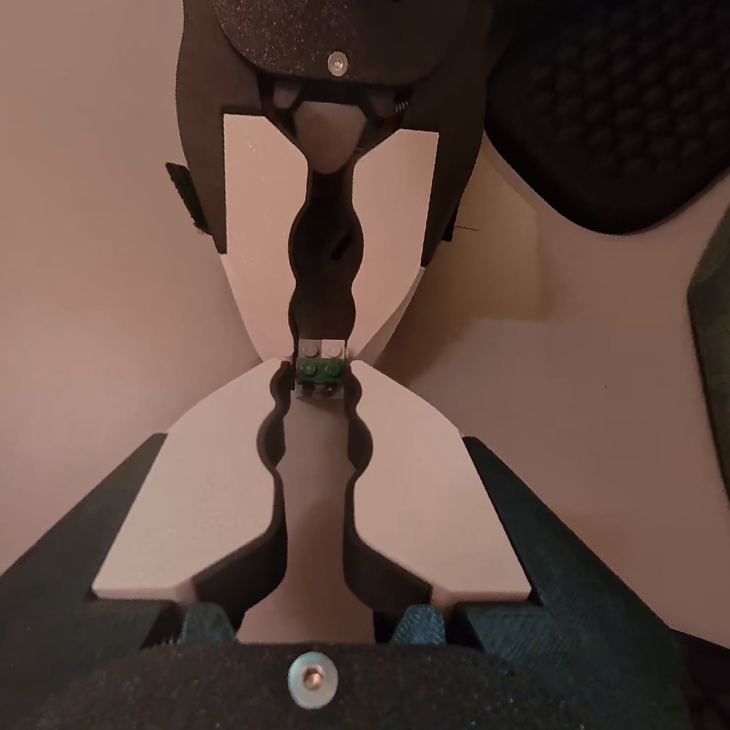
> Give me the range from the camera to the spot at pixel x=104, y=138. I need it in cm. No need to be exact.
21
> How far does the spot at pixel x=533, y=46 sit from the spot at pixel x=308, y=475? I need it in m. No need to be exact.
0.25
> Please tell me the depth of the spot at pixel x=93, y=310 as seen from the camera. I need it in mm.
185
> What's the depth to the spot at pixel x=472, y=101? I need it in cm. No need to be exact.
14
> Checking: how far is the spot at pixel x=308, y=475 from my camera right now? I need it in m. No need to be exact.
0.18
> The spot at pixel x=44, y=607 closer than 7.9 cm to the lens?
yep
